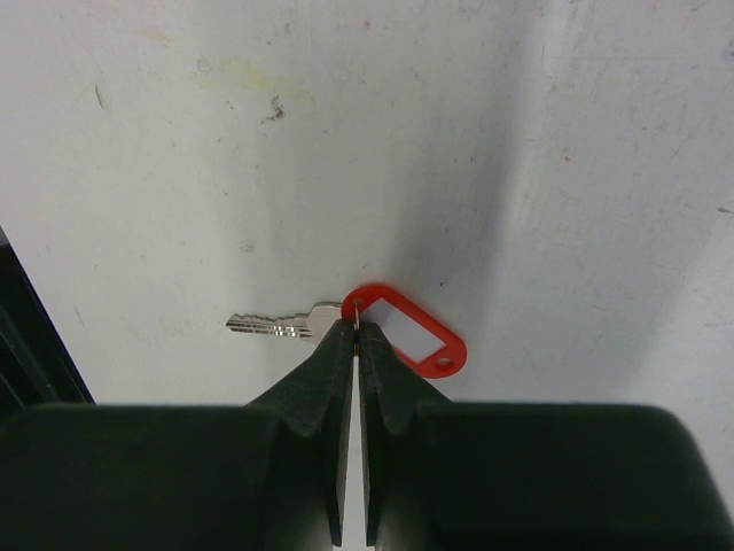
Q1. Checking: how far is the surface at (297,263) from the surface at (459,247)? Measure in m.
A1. 0.051

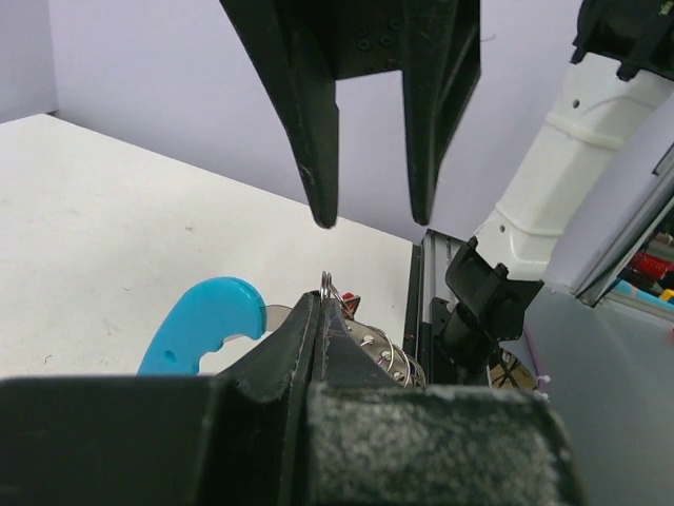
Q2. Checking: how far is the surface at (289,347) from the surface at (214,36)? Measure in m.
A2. 0.703

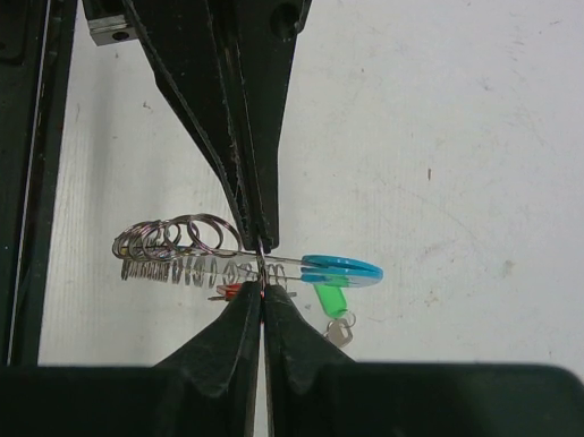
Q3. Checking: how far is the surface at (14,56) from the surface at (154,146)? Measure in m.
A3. 0.133

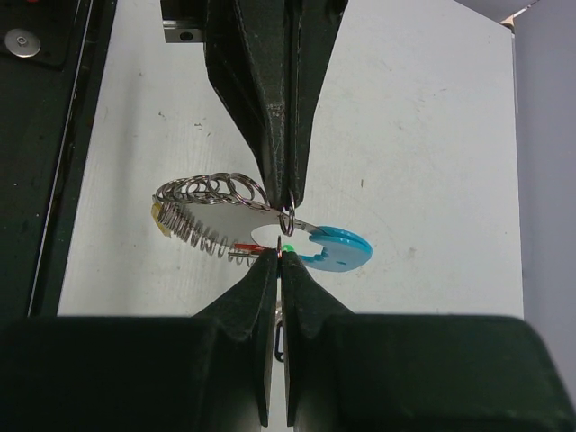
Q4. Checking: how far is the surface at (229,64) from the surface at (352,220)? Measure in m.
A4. 0.366

